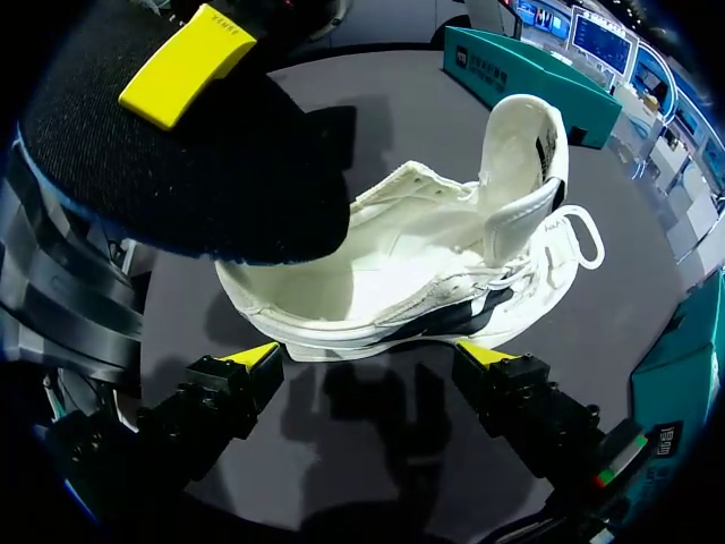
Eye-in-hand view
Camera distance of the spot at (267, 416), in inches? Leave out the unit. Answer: 6.6
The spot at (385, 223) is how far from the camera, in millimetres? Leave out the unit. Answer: 152
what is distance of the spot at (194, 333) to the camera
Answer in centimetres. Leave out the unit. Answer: 20.7
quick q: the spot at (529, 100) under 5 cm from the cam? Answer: No.
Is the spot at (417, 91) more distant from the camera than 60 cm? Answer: No.
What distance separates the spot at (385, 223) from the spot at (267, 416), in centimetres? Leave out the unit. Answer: 19.1
